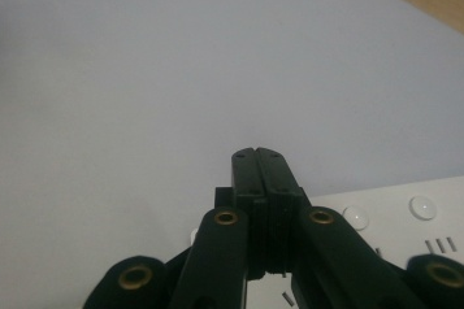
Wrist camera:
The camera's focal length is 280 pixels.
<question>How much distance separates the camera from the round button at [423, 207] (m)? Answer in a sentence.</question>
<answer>The depth at the round button at [423, 207] is 0.165 m.</answer>
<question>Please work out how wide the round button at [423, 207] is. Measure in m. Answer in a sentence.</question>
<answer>For the round button at [423, 207], the width is 0.016 m.</answer>
